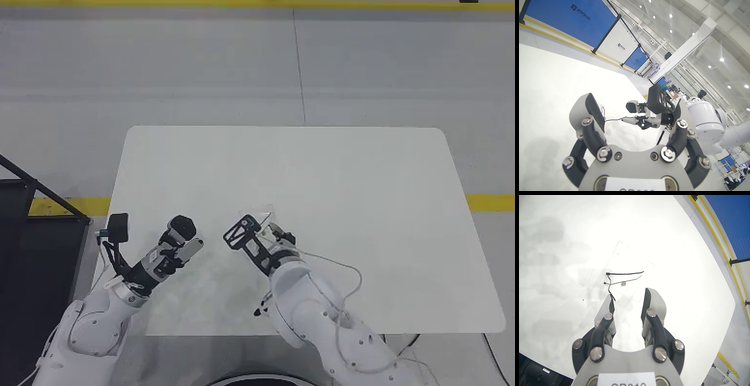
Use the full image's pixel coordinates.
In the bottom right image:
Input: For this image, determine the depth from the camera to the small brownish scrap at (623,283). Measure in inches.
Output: 8.5 inches, roughly.
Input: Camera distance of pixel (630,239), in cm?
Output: 22.5 centimetres, roughly.
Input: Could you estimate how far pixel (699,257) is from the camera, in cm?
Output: Pixel (699,257) sits about 32.9 centimetres away.
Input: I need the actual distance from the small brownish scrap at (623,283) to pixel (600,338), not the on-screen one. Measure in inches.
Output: Best guess: 6.2 inches.
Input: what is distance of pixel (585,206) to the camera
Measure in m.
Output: 0.186 metres or so.
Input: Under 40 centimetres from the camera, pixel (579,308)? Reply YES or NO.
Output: YES
